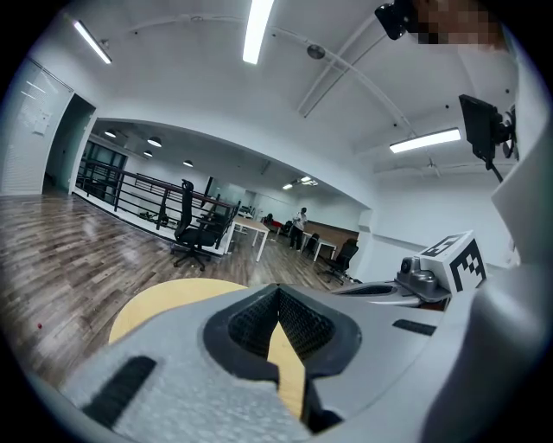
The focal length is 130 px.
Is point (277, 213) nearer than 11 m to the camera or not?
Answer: Yes.
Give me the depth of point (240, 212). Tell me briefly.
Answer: About 4.99 m from the camera.
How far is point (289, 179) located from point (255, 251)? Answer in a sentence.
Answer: That's roughly 3.25 m.
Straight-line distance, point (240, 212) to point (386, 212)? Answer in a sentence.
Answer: My estimate is 4.82 m.
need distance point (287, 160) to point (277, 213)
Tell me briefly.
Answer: Best guess: 3.03 m.
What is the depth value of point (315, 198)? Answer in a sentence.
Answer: It's roughly 5.58 m from the lens.
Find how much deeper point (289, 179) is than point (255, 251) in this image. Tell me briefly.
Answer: 1.74 m behind.
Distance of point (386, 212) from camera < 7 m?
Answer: Yes.
